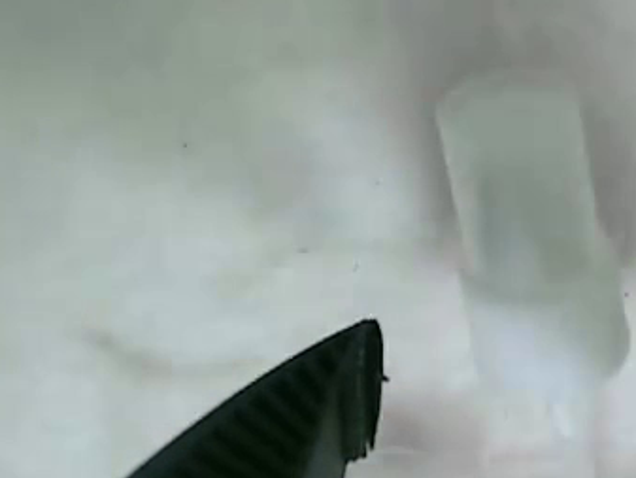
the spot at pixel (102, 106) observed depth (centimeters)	13.4
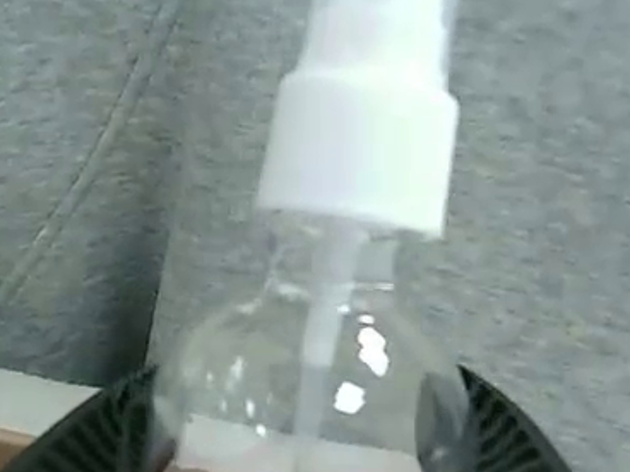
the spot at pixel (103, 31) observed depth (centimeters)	25.1
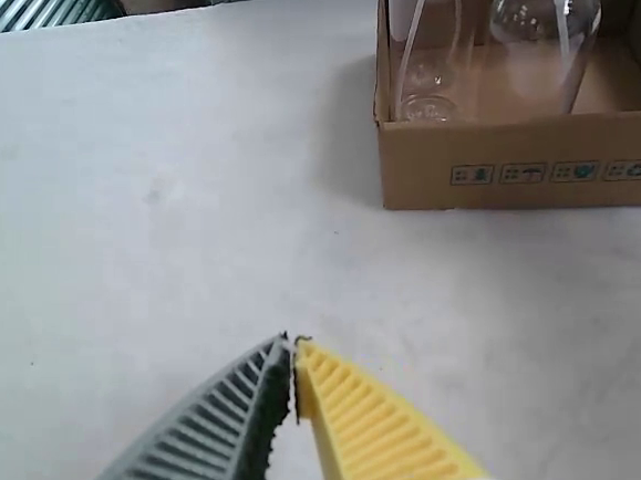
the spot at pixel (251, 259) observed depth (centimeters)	25.2
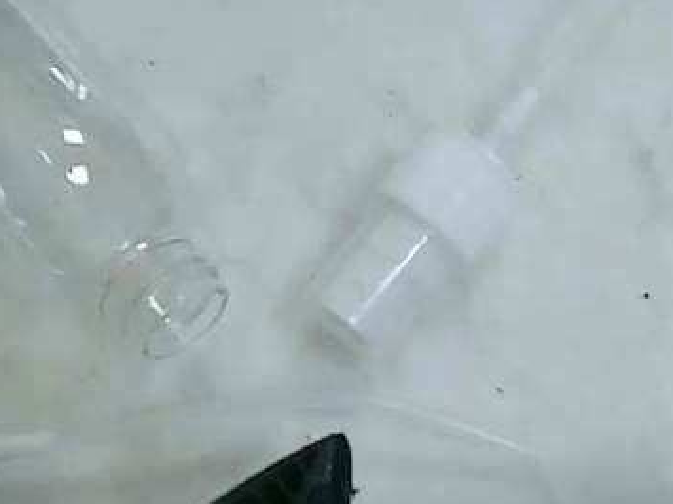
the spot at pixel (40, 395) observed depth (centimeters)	17.1
